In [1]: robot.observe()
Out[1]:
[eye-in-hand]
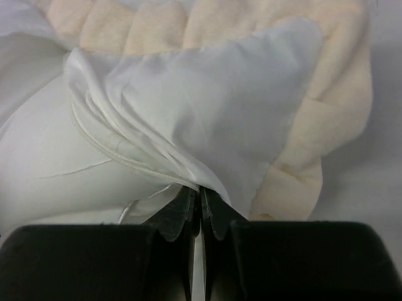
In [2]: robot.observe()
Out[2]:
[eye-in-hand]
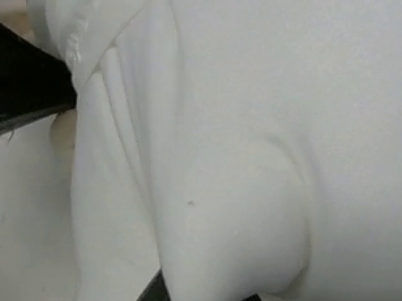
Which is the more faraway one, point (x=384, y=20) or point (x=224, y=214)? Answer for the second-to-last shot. point (x=384, y=20)
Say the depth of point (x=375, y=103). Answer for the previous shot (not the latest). 21.7 cm
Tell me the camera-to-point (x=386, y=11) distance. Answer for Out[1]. 21.9 cm
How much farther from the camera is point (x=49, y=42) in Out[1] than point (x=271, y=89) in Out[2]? 10.9 cm
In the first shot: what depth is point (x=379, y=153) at 21.2 cm
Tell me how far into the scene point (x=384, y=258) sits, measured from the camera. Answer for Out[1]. 3.0 cm
